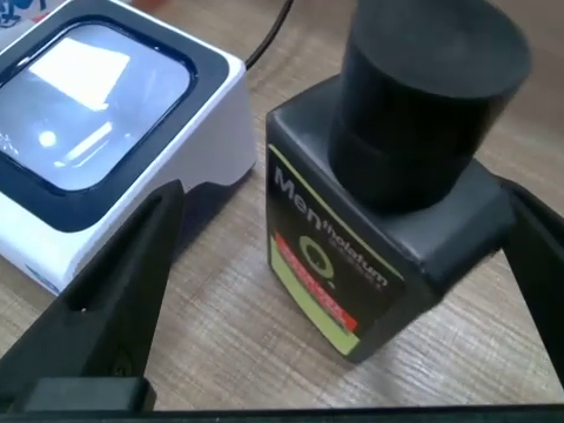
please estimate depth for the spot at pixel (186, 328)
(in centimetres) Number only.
18.5
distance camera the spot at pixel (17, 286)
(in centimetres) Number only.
18.6
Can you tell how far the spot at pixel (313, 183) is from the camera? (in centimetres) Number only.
9.8
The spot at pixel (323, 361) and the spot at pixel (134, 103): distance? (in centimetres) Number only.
14.5
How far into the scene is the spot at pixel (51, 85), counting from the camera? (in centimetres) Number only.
17.3
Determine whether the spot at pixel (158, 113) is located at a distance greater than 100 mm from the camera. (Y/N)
Y
